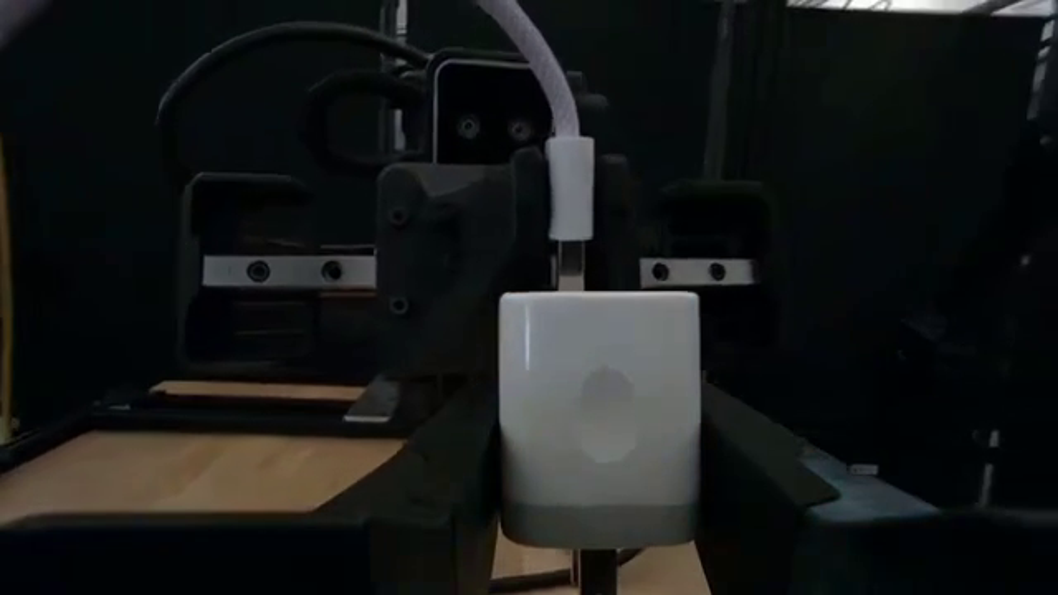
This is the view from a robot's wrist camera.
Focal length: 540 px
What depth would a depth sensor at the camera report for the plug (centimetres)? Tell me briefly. About 9.9 centimeters.
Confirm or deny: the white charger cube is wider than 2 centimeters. Yes
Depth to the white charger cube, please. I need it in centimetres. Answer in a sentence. The camera is 8.4 centimeters from the white charger cube.
